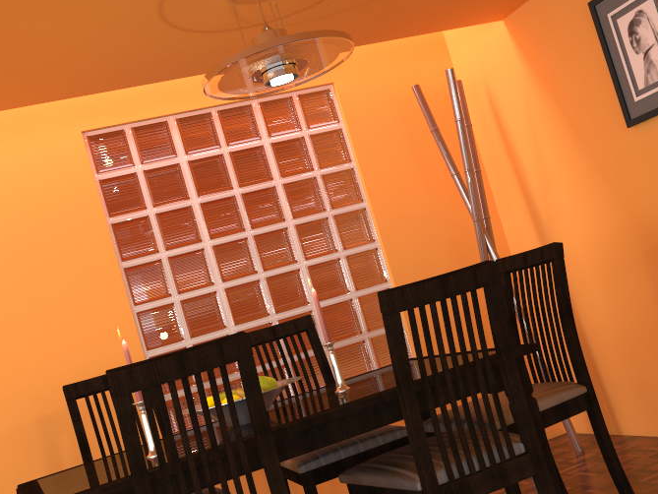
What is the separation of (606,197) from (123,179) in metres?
1.81

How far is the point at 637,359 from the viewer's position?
3.32 meters

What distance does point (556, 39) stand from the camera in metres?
3.31

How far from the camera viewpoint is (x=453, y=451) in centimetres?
185

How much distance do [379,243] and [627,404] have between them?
1.16 metres

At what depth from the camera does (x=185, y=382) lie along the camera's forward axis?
64.1 inches

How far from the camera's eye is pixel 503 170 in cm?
380

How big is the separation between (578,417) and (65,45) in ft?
8.39

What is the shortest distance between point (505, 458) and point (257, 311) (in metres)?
1.70

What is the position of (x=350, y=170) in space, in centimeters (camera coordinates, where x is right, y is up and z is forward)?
(9, 32, 369)

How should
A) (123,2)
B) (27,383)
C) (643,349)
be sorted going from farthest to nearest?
(643,349), (27,383), (123,2)

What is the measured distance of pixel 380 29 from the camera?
318cm

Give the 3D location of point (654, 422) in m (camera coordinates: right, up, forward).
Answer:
(1.21, -0.66, 3.31)

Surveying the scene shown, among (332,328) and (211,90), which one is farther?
(332,328)

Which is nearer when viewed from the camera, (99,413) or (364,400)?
(364,400)

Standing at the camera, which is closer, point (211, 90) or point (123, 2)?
point (123, 2)

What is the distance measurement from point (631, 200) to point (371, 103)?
1.17 m

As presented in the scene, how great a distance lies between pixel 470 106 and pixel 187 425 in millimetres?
1849

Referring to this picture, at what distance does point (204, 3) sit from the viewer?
2.45 meters

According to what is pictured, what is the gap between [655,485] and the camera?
271 centimetres

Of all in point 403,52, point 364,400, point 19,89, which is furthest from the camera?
point 403,52

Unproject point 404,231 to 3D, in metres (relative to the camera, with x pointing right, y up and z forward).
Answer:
(0.32, 0.06, 3.72)

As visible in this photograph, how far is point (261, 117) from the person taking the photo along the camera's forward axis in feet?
11.8
